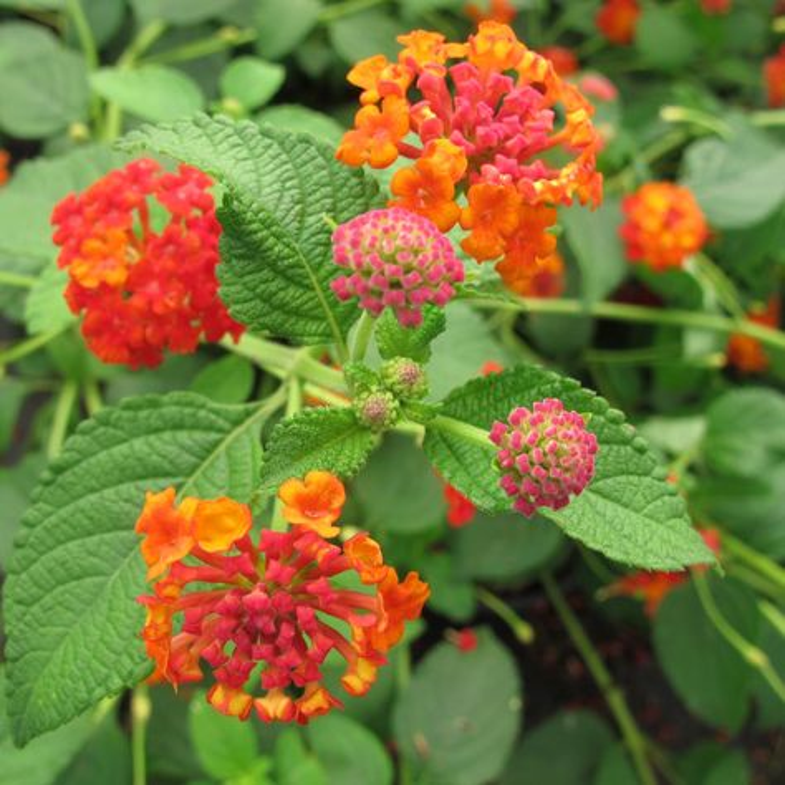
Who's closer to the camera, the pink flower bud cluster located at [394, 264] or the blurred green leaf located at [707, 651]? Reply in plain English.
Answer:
The pink flower bud cluster.
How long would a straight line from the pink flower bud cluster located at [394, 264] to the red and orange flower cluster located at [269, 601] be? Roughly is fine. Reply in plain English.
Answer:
Roughly 4 centimetres.
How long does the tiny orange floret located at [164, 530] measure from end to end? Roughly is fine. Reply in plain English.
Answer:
Roughly 1 centimetre at its longest.
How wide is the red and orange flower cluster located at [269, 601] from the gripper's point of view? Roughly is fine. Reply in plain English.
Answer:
Looks like 3 centimetres.
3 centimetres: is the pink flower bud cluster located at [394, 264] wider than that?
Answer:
No
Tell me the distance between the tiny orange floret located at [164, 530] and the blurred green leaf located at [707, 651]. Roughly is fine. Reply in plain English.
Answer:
Just about 18 centimetres.
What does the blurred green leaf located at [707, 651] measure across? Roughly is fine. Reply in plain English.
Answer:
Approximately 2 centimetres.
